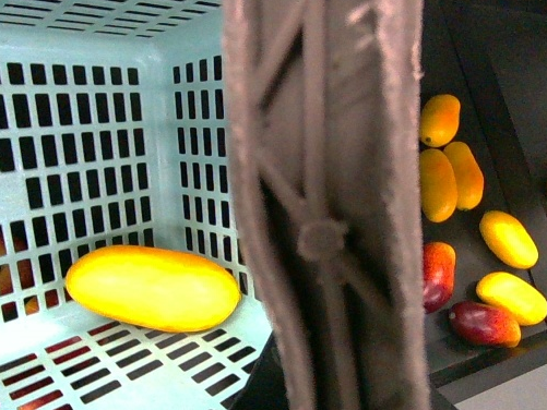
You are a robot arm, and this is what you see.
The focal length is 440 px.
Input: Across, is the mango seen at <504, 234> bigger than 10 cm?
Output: no
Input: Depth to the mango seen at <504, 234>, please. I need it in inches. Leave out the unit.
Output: 26.4
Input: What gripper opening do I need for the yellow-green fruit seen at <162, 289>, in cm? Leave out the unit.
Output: 5.1
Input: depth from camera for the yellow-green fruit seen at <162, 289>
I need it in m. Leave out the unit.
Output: 0.285
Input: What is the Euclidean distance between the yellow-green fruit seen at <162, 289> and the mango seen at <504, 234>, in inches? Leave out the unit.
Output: 22.8
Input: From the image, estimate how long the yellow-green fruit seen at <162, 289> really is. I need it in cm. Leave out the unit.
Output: 11.2
